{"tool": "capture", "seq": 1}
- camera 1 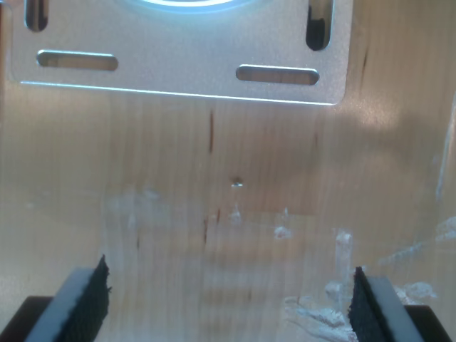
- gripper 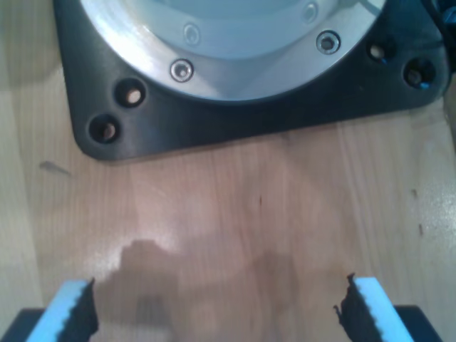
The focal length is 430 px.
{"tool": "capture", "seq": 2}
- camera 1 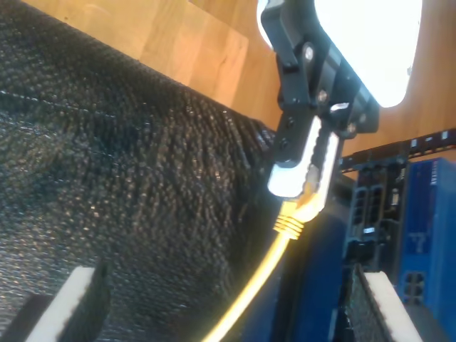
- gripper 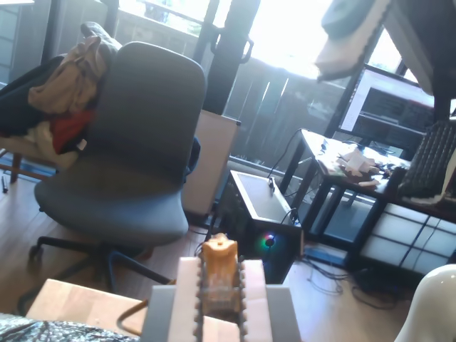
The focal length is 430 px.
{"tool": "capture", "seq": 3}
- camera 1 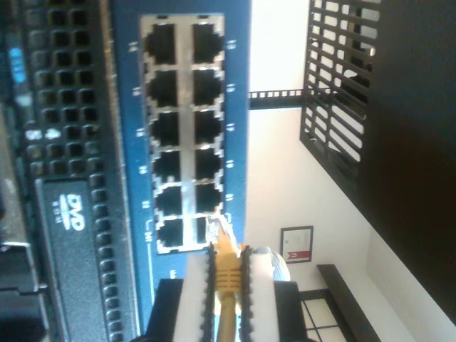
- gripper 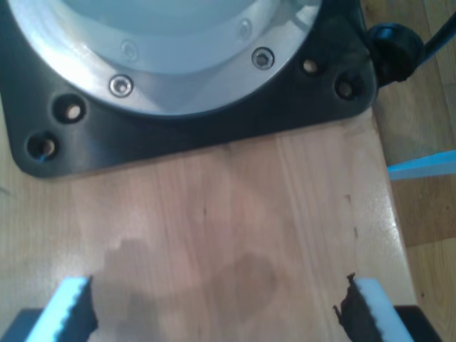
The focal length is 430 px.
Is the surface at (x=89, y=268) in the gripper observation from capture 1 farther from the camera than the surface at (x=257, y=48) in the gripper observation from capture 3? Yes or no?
Yes
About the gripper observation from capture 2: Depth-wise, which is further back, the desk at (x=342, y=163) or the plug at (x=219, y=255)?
The desk
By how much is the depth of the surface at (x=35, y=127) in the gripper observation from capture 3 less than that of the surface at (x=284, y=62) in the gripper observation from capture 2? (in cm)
234.1 centimetres
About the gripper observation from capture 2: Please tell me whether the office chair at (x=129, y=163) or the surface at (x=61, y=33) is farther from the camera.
The surface at (x=61, y=33)
